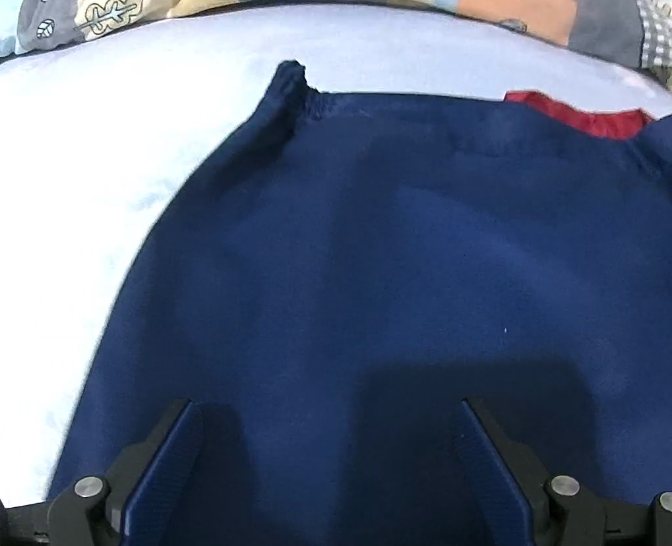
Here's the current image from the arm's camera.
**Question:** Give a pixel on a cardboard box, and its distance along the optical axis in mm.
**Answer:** Not in the image.

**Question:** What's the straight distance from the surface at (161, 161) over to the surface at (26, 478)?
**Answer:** 220 mm.

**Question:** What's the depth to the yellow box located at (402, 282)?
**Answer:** Can't see any yellow box.

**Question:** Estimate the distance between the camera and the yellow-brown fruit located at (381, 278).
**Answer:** Can't see any yellow-brown fruit.

